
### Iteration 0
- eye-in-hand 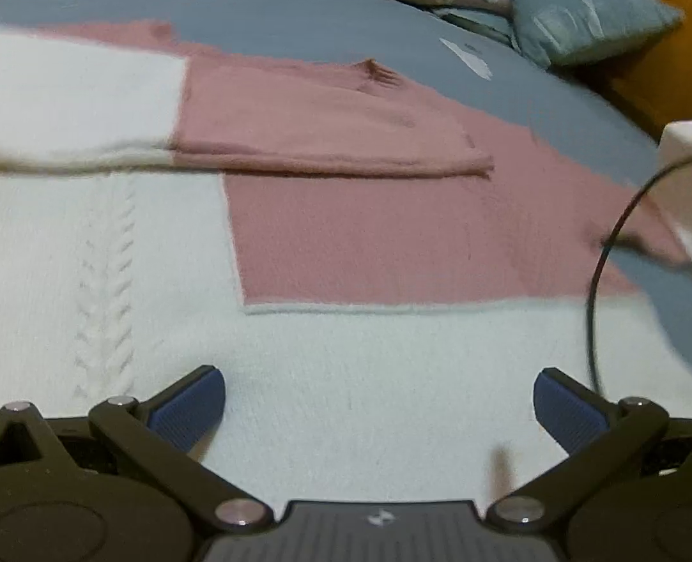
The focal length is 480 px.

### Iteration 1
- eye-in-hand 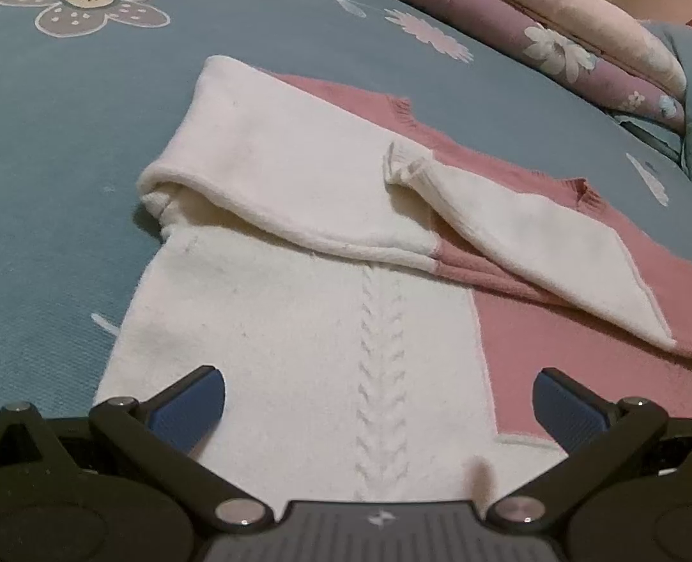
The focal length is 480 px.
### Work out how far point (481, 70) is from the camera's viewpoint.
59.8 cm

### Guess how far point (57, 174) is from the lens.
18.8 cm

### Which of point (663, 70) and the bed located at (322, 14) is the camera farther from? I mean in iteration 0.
point (663, 70)

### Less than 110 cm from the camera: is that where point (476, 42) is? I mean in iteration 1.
yes

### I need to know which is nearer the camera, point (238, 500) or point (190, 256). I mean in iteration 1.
point (238, 500)

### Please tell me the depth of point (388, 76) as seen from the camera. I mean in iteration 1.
42.8 cm

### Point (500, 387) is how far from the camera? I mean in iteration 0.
19.8 cm

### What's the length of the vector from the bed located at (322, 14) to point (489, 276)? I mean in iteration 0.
45.3 cm

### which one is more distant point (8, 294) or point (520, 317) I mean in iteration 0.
point (520, 317)

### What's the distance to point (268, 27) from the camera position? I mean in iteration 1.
40.7 cm

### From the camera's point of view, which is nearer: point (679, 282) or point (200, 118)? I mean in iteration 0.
point (200, 118)

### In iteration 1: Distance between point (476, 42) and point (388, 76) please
44.1 cm

